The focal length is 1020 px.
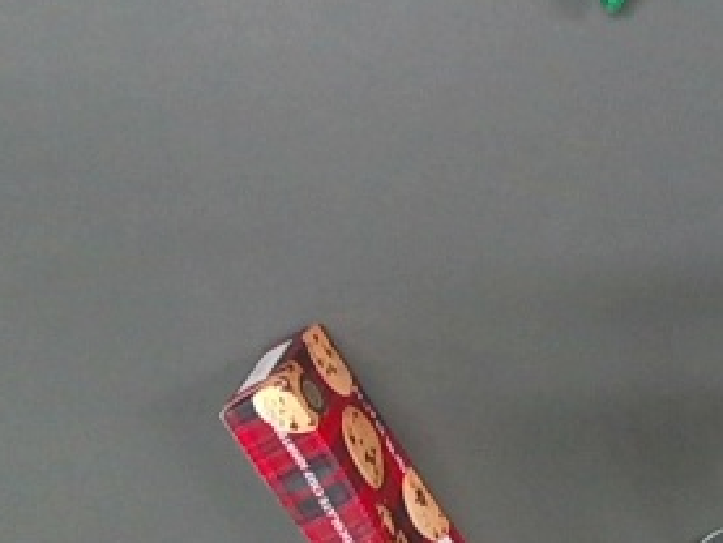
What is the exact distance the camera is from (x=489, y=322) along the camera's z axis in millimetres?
581

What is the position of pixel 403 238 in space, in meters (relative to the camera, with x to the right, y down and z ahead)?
(0.025, -0.018, 0.577)

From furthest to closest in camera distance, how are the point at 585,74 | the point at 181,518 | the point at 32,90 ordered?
the point at 181,518 > the point at 32,90 > the point at 585,74

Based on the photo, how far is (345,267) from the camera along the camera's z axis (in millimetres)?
585

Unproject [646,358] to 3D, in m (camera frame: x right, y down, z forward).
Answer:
(0.166, 0.051, 0.574)

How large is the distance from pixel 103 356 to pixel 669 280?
1.092 ft

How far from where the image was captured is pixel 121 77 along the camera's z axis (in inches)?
22.71

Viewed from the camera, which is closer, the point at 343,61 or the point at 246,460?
the point at 343,61

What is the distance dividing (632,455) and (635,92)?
0.21m

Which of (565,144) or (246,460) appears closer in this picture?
(565,144)

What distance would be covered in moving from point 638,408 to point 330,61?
0.27 metres

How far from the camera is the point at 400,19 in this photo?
1.804ft

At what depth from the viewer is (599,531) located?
0.60 m

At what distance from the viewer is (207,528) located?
633mm

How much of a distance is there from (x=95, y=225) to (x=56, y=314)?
59 millimetres

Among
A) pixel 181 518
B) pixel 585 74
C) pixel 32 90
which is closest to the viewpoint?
pixel 585 74

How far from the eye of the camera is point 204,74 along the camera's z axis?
1.871 ft

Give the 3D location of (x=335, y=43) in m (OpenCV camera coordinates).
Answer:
(-0.013, -0.124, 0.557)

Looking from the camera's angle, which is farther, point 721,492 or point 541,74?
point 721,492

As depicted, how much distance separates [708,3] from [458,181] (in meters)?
0.17

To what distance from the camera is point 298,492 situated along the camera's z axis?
524 mm

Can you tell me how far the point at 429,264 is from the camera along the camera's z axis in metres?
0.58

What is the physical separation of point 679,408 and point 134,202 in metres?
0.34
